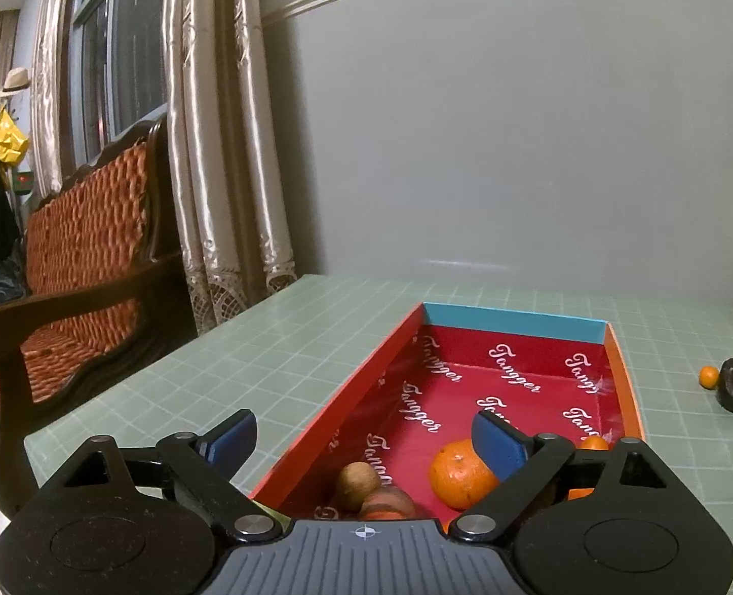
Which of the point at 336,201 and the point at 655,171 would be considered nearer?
the point at 655,171

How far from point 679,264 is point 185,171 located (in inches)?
32.21

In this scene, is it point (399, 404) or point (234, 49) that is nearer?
point (399, 404)

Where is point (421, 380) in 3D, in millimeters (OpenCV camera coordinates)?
(47, 70, 313)

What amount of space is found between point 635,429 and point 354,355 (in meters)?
0.267

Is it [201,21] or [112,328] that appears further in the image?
[112,328]

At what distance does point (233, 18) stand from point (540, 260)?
702 mm

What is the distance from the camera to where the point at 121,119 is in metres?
1.096

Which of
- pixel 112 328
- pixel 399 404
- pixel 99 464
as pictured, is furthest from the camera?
pixel 112 328

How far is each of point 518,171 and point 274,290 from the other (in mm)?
466

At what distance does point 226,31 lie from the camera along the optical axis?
0.547 m

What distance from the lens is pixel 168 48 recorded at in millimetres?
534

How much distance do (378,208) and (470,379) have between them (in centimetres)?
40.0

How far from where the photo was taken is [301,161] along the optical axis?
0.675 metres

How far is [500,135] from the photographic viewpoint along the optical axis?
500 millimetres

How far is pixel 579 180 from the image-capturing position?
0.463 metres

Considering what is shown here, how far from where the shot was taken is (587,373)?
27.7cm

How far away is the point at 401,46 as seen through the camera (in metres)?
0.519

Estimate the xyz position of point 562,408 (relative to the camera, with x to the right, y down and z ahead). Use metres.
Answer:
(0.149, 0.083, 0.252)

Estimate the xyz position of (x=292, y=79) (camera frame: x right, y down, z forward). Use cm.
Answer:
(-14.0, -41.9, 62.9)

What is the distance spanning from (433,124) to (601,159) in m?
0.259

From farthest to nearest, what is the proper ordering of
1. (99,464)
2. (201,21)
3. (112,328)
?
(112,328), (201,21), (99,464)

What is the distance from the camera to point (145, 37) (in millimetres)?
1048
